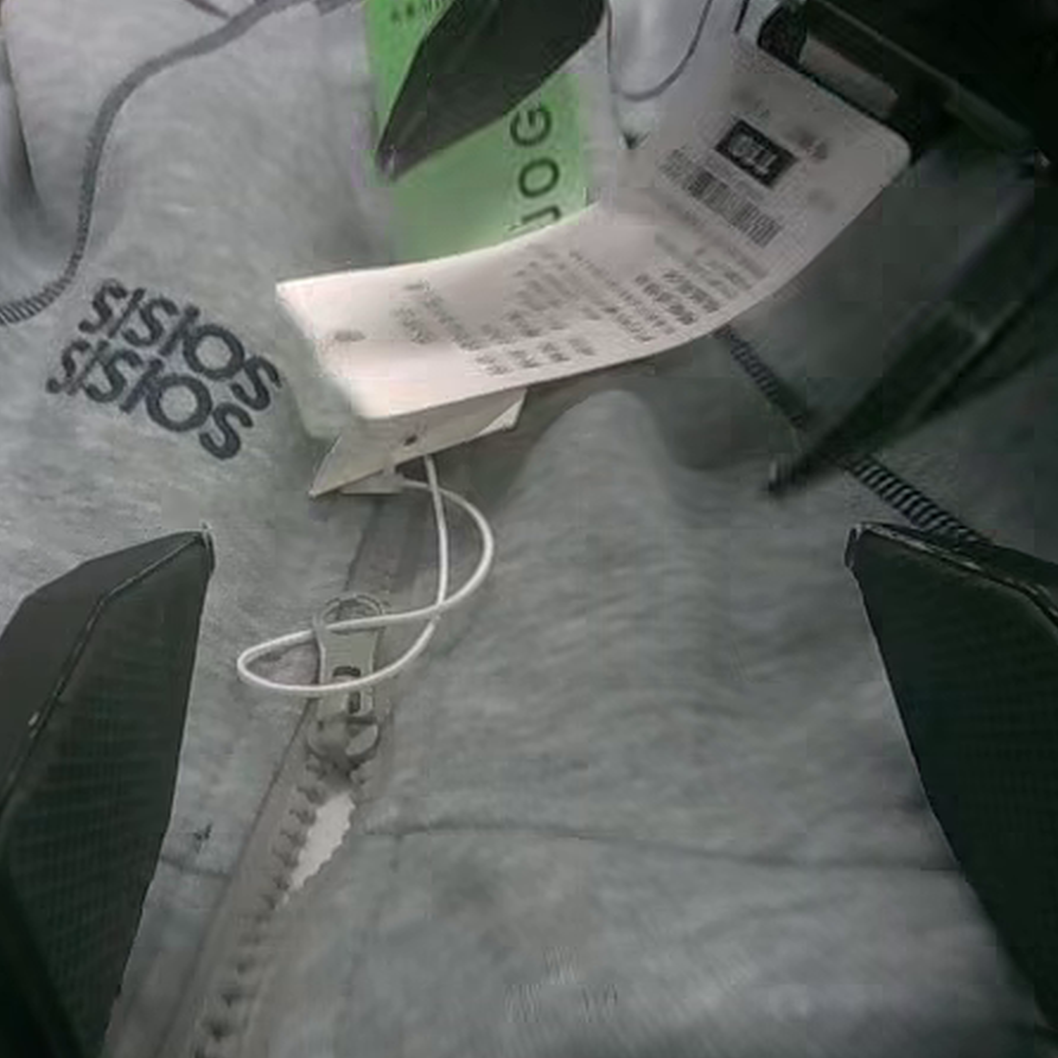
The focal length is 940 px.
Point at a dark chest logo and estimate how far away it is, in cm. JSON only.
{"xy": [162, 375], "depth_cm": 14.9}
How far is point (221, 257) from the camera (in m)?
0.168
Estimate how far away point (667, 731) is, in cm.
10.4
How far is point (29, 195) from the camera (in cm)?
17.8
